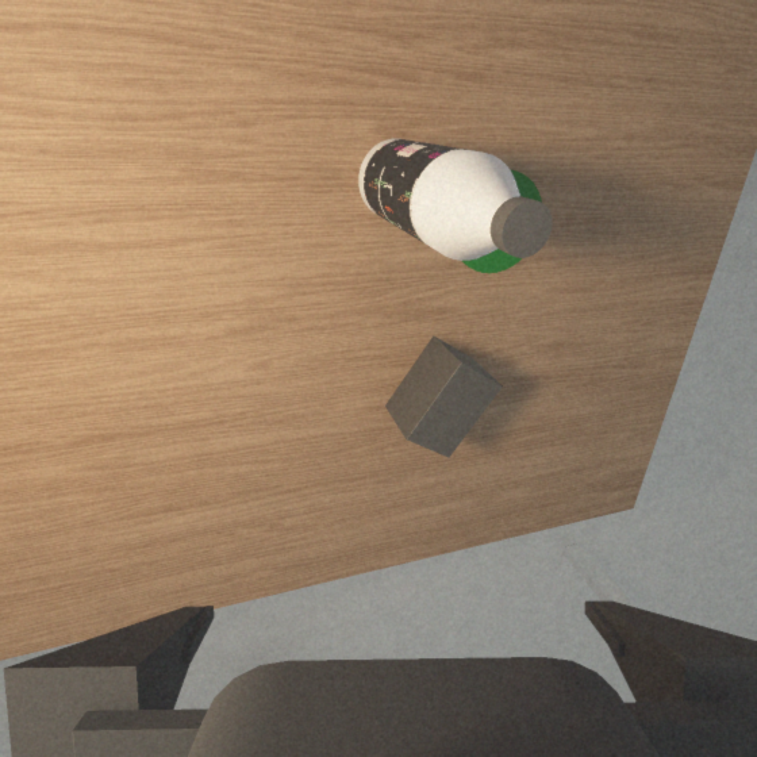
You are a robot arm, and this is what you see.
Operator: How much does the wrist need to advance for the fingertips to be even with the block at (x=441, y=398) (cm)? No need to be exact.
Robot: 34 centimetres
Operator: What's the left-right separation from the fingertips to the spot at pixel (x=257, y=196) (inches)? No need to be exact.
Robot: 4 inches left
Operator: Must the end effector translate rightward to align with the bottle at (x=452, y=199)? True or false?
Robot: true
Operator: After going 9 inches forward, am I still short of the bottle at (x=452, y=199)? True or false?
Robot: false
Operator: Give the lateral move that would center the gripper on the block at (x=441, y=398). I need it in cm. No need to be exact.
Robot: 6 centimetres right
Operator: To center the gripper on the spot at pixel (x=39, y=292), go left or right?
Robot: left
